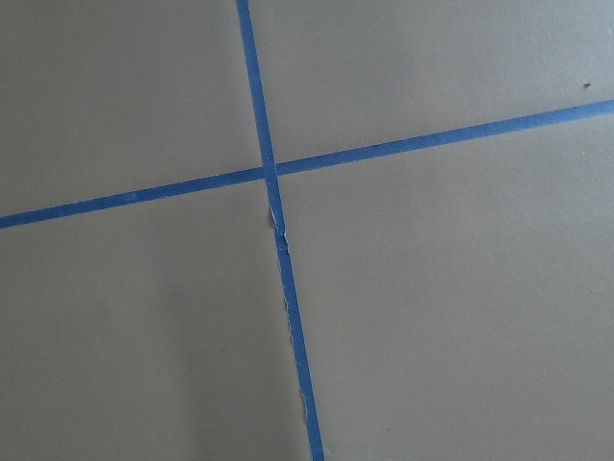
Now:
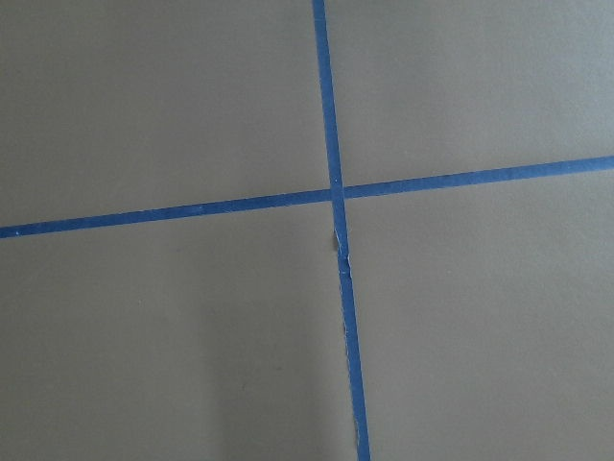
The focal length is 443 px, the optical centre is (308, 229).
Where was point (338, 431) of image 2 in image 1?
[286, 408]
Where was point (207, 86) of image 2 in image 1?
[133, 73]
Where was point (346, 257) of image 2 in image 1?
[283, 234]
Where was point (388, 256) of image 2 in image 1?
[323, 230]
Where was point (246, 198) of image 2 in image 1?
[179, 182]
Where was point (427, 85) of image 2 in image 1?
[351, 57]
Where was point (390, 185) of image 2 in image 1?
[322, 159]
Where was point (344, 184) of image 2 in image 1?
[276, 161]
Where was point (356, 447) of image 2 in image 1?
[305, 422]
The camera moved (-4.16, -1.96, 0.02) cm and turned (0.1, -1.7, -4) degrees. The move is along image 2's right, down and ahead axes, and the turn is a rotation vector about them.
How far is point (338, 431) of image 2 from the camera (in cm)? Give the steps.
Same point in image 1: (286, 408)
Lens distortion: small
Corrected for the turn = (286, 408) rotated by (-0.1, 1.7, 4) degrees = (287, 407)
Parallax in x = 287 - 338 = -51 px
Pixels from centre = 287 - 308 = -21 px
Depth = (focal length * move right - pixels from centre * move ahead) / parallax = (443 * (-4.16) - (-21) * 0.02) / (-51) = (-1842.88 - (-0.42)) / (-51) = -1842.46 / (-51) = 36.1 cm
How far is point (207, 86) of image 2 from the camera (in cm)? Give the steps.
Same point in image 1: (133, 73)
Lens distortion: small
Corrected for the turn = (133, 73) rotated by (-0.1, 1.7, 4) degrees = (159, 64)
Parallax in x = 159 - 207 = -48 px
Pixels from centre = 159 - 308 = -149 px
Depth = (focal length * move right - pixels from centre * move ahead) / parallax = (443 * (-4.16) - (-149) * 0.02) / (-48) = (-1842.88 - (-2.98)) / (-48) = -1839.9 / (-48) = 38.3 cm
